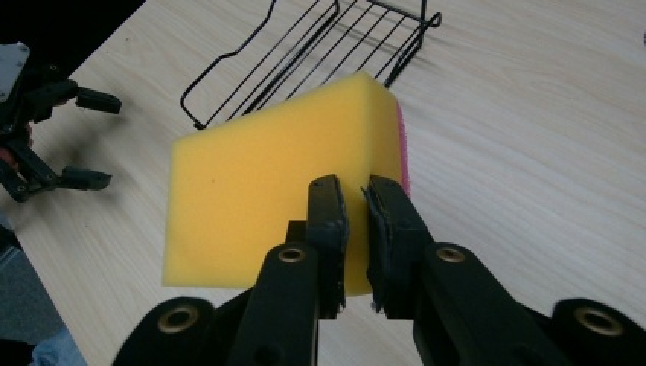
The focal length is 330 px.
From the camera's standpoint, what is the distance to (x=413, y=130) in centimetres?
28.9

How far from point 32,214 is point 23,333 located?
1071mm

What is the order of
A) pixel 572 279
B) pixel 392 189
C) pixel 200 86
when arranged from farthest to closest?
pixel 200 86 > pixel 572 279 > pixel 392 189

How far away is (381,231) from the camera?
0.079m

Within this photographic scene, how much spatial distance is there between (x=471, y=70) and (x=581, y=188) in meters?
0.131

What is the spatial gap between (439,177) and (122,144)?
34.3cm

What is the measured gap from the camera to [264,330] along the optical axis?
52mm

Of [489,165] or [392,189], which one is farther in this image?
[489,165]

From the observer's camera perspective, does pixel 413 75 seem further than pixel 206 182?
Yes

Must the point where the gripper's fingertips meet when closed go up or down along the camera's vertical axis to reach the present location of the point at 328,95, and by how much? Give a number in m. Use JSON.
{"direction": "up", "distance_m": 0.040}

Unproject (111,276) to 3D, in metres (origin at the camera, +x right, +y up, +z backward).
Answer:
(-0.202, -0.090, -0.315)

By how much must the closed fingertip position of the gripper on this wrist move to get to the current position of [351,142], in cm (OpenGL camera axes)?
(0.1, 2.0, -0.1)

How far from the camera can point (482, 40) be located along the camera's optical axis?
0.304 metres

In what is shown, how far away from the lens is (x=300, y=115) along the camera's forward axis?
0.446 feet

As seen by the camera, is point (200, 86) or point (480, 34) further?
point (200, 86)

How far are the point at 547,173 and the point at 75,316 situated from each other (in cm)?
42.9

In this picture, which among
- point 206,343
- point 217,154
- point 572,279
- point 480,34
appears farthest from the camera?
point 480,34

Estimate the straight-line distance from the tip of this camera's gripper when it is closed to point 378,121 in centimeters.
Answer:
3.2

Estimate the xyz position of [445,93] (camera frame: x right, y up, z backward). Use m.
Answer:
(0.110, 0.079, -0.294)

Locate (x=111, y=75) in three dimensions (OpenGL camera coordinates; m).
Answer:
(-0.271, 0.138, -0.424)

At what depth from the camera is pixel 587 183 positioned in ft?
0.786

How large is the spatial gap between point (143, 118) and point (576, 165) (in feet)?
1.389

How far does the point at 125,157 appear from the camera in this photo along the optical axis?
0.367 metres

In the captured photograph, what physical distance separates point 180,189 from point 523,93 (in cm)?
27.5

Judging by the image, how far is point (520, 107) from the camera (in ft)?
0.894

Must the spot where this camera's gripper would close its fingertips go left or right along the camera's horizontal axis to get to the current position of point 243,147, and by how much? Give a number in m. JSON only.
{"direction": "left", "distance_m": 0.047}

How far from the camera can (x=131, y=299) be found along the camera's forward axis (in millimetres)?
301
